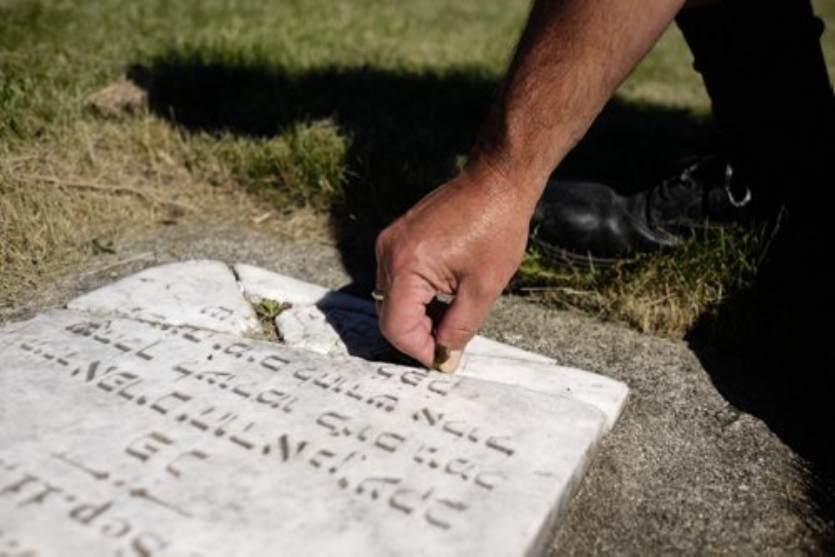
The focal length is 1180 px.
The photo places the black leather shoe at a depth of one hundred twenty-eight centimetres.
